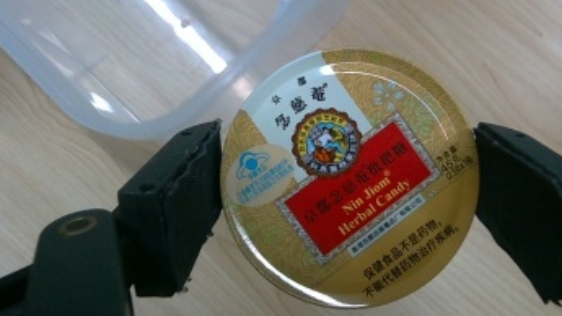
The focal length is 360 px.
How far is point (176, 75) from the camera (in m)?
0.24
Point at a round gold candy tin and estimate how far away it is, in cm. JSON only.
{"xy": [351, 173], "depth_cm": 8.4}
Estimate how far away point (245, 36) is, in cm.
25.3
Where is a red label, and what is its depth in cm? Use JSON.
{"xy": [338, 202], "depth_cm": 8.4}
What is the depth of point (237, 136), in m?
0.08
